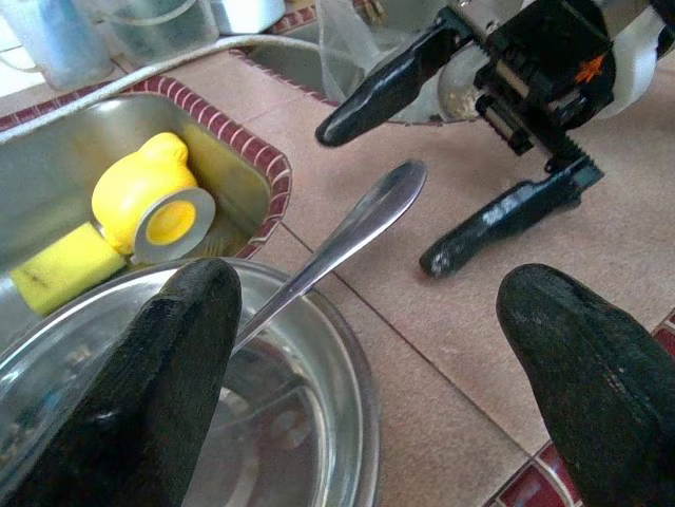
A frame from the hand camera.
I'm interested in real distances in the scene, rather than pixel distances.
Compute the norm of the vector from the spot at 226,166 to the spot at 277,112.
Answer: 0.063 meters.
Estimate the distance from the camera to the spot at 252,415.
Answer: 0.159 meters.
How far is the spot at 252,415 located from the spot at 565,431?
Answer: 0.114 meters.
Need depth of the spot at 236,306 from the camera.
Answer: 0.098 meters.
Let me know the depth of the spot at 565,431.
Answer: 0.076 meters.
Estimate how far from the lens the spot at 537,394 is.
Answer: 0.086 meters.
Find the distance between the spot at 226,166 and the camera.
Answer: 0.351 meters.
